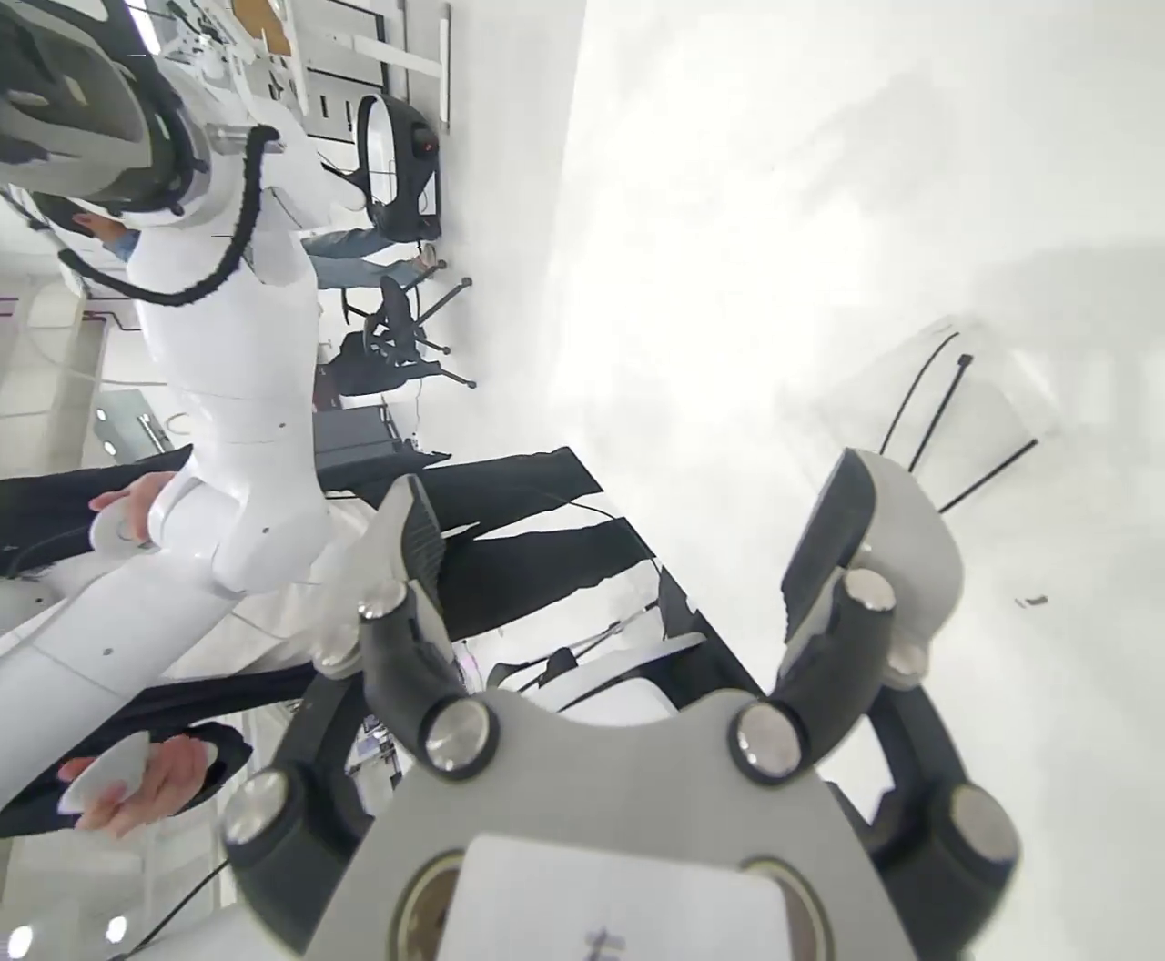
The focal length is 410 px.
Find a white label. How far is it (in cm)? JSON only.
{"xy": [528, 899], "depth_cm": 4.6}
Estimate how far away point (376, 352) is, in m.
2.322
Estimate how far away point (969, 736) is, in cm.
21.7
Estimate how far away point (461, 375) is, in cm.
281.6
